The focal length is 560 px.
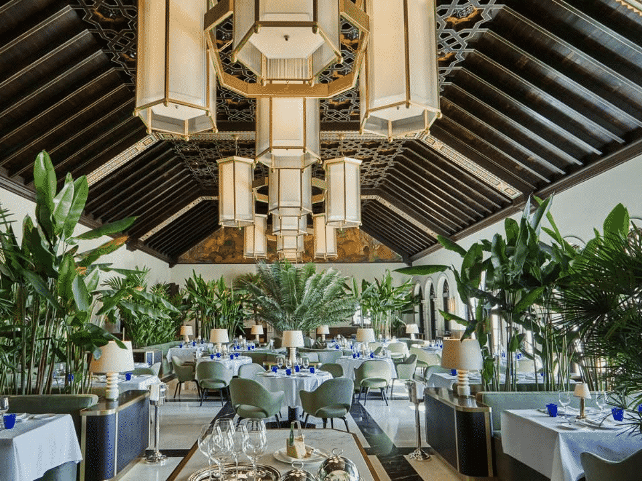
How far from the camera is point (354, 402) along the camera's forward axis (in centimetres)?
984

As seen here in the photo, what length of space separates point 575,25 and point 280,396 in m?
5.14

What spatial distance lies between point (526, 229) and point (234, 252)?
690 inches

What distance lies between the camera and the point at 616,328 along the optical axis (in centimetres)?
259

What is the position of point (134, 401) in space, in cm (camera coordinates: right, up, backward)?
(-189, -163, -556)

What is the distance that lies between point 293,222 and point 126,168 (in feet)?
16.6

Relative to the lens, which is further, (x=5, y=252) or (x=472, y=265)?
(x=472, y=265)

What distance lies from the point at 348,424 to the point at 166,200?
9.50 metres

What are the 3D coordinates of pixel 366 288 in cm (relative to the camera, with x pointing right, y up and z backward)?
(140, -152, -1751)

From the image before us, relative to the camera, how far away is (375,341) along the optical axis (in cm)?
1459

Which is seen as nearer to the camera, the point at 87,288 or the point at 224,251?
the point at 87,288

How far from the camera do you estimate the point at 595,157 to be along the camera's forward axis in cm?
820

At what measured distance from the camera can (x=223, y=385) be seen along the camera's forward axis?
8.85 m

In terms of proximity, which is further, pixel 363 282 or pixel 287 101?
pixel 363 282

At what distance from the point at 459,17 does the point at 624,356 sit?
5.04 meters

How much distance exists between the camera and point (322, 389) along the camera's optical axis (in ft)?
20.3

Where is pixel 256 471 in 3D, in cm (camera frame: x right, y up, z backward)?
(-24, -88, -209)

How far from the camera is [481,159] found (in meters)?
10.5

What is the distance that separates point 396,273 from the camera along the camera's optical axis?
22.7 metres

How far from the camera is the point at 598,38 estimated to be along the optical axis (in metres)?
6.10

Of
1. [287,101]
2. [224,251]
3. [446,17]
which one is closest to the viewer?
[287,101]

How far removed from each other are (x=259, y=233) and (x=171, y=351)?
158 inches

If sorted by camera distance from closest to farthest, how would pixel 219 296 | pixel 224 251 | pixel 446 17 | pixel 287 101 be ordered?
pixel 287 101 → pixel 446 17 → pixel 219 296 → pixel 224 251
